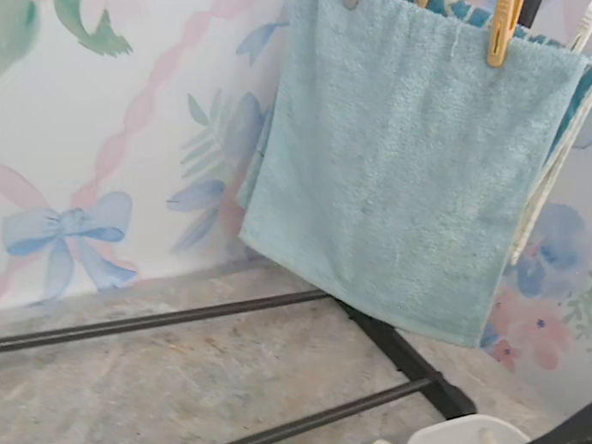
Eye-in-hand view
in the frame, does the pale clothespin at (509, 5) sit left or right of the teal towel at (417, 140)?
right

With fingers that open to 57 cm, is the teal towel at (417, 140) too wide for the gripper to close around it?
no

Which way does the pale clothespin have to go in the picture to reach the teal towel at (417, 140)? Up or down?
down

